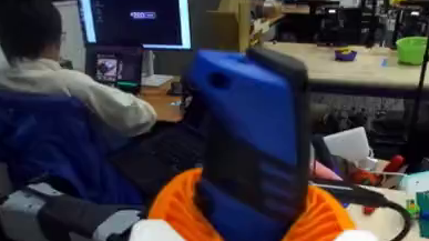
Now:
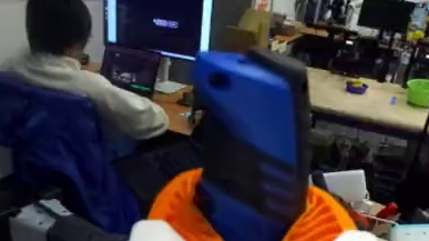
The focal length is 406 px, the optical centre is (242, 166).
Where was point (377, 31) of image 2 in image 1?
[359, 1]
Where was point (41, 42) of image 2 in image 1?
[14, 48]
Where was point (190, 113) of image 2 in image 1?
[180, 102]
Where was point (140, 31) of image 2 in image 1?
[118, 27]
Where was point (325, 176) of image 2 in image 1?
[325, 139]
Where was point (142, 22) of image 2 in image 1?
[119, 18]
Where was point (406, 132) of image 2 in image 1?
[401, 91]
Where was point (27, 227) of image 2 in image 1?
[16, 212]
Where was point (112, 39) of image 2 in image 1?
[92, 39]
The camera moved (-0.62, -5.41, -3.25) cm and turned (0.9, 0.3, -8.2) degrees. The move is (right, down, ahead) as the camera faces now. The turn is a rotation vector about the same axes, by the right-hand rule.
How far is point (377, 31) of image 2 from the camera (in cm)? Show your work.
Match in image 1: (359, 1)
Lens distortion: small
With the camera's turn undone = (359, 1) rotated by (-0.9, -0.3, 8.2) degrees = (378, 27)
Parallax in y = 27 - 31 = -4 px, too small to triangulate
Depth by eye ≈ 492.4 cm
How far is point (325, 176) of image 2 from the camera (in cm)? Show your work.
Match in image 1: (325, 139)
Lens distortion: small
With the camera's turn undone = (325, 139) rotated by (-0.9, -0.3, 8.2) degrees = (325, 157)
Parallax in y = 157 - 176 = -19 px
Pixels from centre = 157 - 166 = -9 px
Depth = (focal length × move down - pixels from centre × move ahead) / parallax = (406 × (-5.41) - (-9) × (-3.25)) / (-19) = (-2196.46 - 29.25) / (-19) = -2225.71 / (-19) = 117.1 cm
